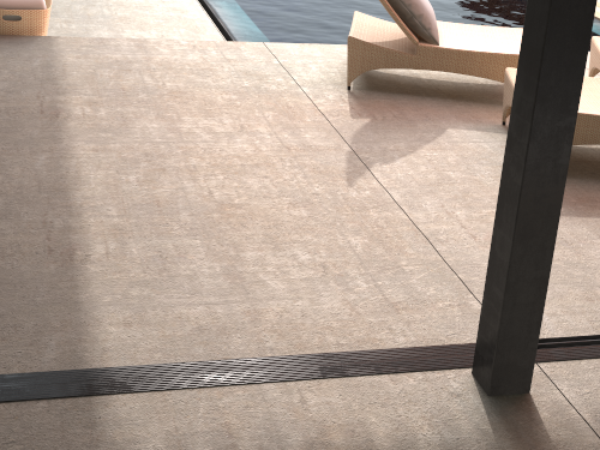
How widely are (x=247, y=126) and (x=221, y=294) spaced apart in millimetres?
1711

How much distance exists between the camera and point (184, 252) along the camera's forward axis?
360 cm

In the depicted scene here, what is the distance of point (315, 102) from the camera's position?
5359mm

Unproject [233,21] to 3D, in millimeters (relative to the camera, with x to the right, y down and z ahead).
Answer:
(-525, -1615, 8368)

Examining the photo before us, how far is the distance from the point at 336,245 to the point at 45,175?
1.20m

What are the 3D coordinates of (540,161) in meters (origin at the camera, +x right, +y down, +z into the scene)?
(0.60, -0.16, 2.60)

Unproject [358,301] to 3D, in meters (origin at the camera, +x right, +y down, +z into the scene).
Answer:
(0.18, 0.24, 3.35)

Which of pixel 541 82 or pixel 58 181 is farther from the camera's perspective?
pixel 58 181

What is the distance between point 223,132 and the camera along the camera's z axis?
480 cm

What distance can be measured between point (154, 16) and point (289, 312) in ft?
17.9

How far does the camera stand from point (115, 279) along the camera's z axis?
3.38 m

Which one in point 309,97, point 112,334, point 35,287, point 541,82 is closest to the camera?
point 541,82

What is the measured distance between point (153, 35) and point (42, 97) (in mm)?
2720

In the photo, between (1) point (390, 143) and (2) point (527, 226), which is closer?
(2) point (527, 226)

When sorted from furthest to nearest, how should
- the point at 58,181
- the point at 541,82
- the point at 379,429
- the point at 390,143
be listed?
the point at 390,143
the point at 58,181
the point at 379,429
the point at 541,82

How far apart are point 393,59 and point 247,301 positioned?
8.47ft

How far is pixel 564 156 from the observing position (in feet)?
8.55

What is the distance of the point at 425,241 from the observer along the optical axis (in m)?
3.83

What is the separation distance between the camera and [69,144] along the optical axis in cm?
449

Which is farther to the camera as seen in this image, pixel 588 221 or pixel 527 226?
pixel 588 221

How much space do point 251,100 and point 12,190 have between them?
64.0 inches

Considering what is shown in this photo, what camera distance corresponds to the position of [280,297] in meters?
3.35

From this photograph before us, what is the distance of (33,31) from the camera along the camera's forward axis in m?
6.16
